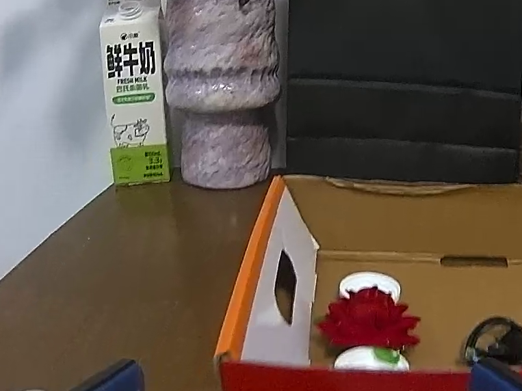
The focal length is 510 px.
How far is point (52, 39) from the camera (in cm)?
63.6
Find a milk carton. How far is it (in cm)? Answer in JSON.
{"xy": [131, 22], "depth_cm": 52.7}
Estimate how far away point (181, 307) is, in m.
0.357
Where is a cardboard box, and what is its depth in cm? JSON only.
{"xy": [468, 253], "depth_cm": 41.1}
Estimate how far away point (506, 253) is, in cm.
40.9
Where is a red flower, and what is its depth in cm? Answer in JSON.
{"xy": [370, 318], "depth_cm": 28.9}
